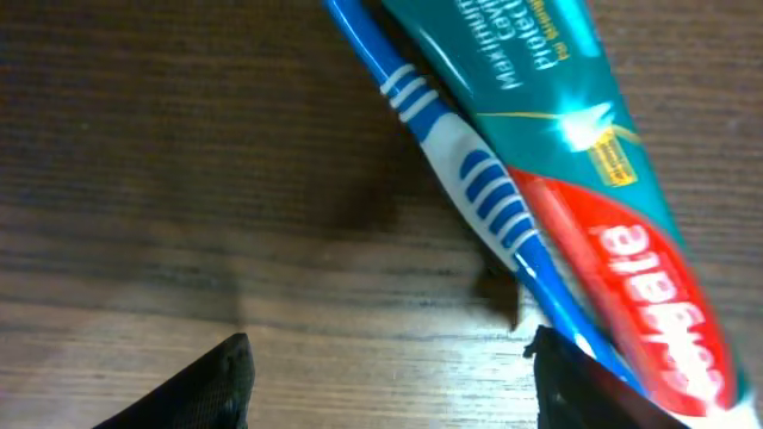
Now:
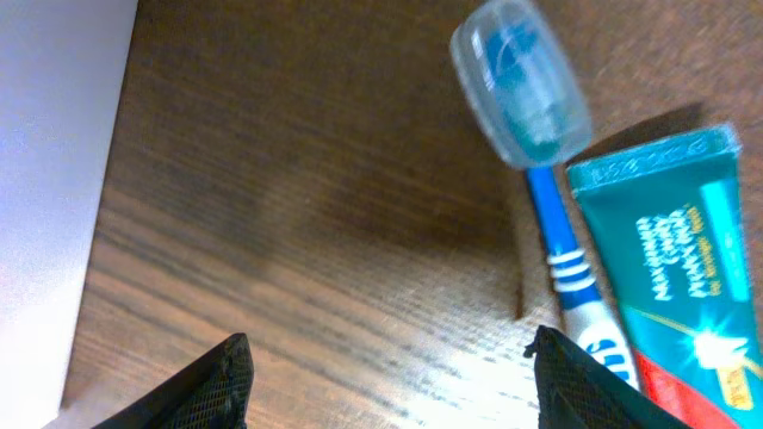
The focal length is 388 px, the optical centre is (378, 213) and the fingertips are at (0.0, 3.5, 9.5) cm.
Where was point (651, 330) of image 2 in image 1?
[509, 132]
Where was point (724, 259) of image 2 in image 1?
[561, 10]
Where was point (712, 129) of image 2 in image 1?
out of view
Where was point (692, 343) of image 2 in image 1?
[555, 129]
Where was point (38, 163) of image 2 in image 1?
out of view
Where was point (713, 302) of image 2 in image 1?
[564, 69]
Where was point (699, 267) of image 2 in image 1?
[538, 31]
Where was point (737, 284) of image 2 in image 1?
[582, 37]
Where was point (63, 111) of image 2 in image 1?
out of view
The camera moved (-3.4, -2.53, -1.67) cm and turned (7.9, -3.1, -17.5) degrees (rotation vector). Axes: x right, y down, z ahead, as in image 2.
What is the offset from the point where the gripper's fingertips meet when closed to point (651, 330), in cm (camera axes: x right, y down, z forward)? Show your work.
In image 1: (509, 132)
Lens distortion: small
With the camera's turn undone = (509, 132) rotated by (-7.9, 3.1, 17.5) degrees = (541, 231)
Parallax in x = 541 - 651 = -110 px
Pixels from centre = 541 - 378 = 163 px
Depth = (focal length × move right - pixels from centre × move ahead) / parallax = (388 × (-3.4) - 163 × (-1.67)) / (-110) = (-1319.2 - (-272.21)) / (-110) = -1046.99 / (-110) = 9.5 cm
Right of the camera = (x - centre x) × depth / focal length = (651 - 378) × 9.5 / 388 = 6.7 cm
Down from the camera = (y - centre y) × depth / focal length = (330 - 213) × 9.5 / 388 = 2.9 cm
From the fingertips = (right, down, depth) - fingertips = (6.7, 2.9, 9.5) - (0.0, 3.5, 9.5) = (6.7, -0.6, 0.0) cm
Between the fingers? no
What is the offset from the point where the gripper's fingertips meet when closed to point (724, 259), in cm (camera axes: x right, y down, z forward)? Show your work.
In image 1: (561, 10)
Lens distortion: small
With the camera's turn undone = (561, 10) rotated by (-7.9, 3.1, 17.5) degrees = (621, 133)
Parallax in y = 133 - 259 = -126 px
Pixels from centre = 133 - 213 = -80 px
Depth = (focal length × move down - pixels from centre × move ahead) / parallax = (388 × (-2.53) - (-80) × (-1.67)) / (-126) = (-981.64 - 133.6) / (-126) = -1115.24 / (-126) = 8.9 cm
Right of the camera = (x - centre x) × depth / focal length = (724 - 378) × 8.9 / 388 = 7.9 cm
Down from the camera = (y - centre y) × depth / focal length = (259 - 213) × 8.9 / 388 = 1.1 cm
From the fingertips = (right, down, depth) - fingertips = (7.9, 1.1, 8.9) - (0.0, 3.5, 9.5) = (7.9, -2.4, -0.6) cm
Between the fingers? no
